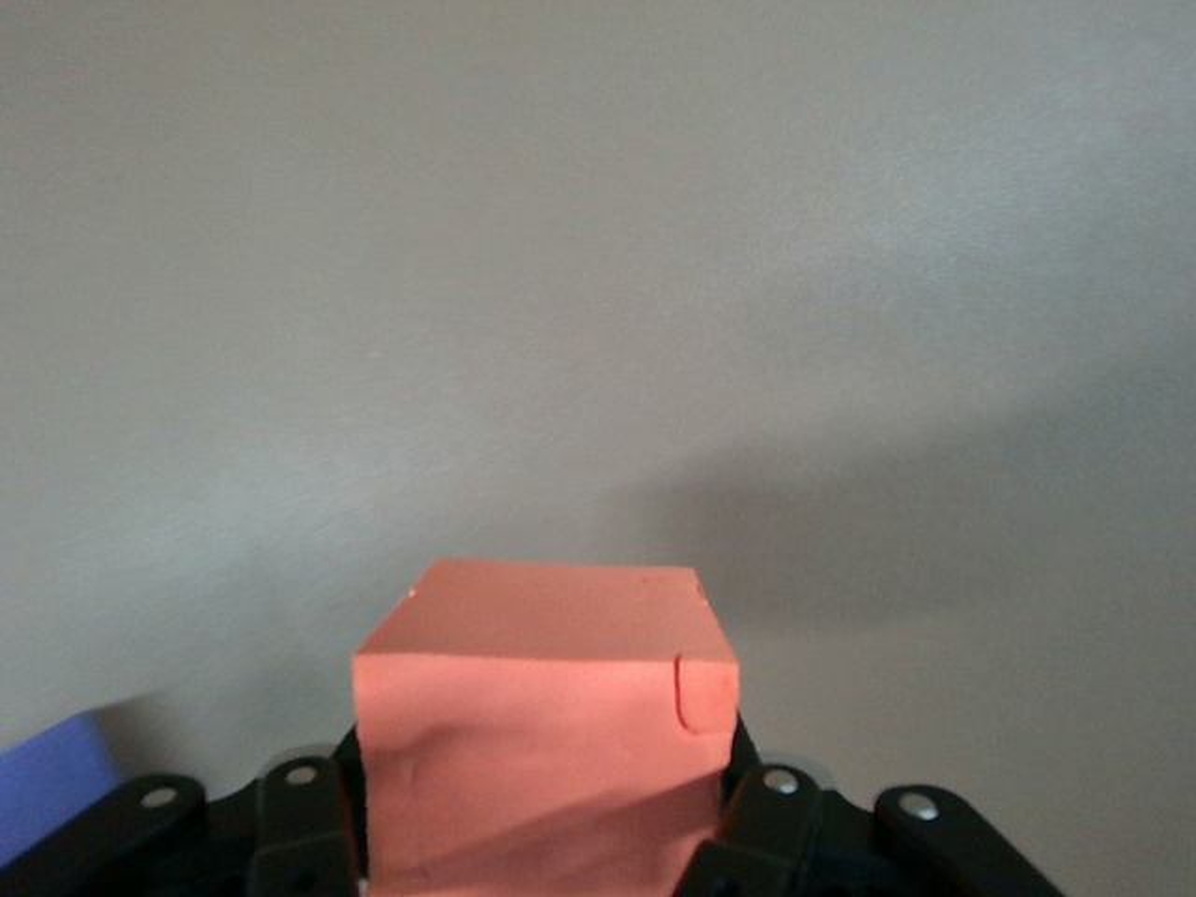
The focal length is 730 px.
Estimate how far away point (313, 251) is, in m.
0.261
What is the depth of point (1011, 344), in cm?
24.3
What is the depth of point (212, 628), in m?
0.277
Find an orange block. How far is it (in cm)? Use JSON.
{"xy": [546, 705], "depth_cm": 11.4}
